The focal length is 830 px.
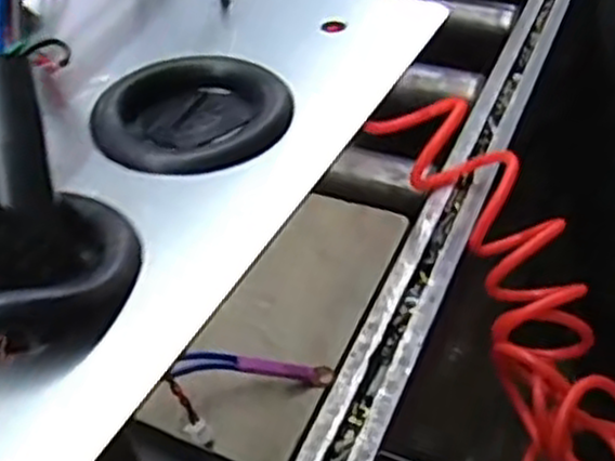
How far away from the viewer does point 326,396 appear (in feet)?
1.573

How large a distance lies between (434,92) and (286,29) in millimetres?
582

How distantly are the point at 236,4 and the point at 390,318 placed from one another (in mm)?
339

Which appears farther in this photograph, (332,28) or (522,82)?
(522,82)

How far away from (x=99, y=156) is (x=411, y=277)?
41.0cm

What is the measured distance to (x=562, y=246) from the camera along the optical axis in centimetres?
116.7

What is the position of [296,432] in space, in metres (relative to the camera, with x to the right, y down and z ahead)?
(-0.006, 0.113, 0.461)

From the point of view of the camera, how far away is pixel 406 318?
52.9 cm

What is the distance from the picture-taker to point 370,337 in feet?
1.682

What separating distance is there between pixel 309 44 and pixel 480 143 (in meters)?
0.488

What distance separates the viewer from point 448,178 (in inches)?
24.24

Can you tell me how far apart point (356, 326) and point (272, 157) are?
368 millimetres

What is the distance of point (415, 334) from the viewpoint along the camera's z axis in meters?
0.507

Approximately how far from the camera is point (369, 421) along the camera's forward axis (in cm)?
46.7

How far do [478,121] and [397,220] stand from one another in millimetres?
130

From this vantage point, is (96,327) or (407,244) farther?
(407,244)

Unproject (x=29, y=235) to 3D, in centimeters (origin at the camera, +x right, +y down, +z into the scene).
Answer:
(-4.5, 0.1, 13.5)

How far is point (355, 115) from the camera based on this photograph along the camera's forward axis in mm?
173

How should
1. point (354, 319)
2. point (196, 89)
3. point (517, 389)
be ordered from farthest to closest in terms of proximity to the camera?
1. point (517, 389)
2. point (354, 319)
3. point (196, 89)

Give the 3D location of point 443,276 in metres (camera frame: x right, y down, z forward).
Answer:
(0.089, 0.030, 0.543)

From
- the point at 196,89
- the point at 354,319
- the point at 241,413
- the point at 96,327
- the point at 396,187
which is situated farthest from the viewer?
the point at 396,187

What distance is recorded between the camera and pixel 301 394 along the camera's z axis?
47.8 centimetres

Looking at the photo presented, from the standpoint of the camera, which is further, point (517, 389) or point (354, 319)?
point (517, 389)
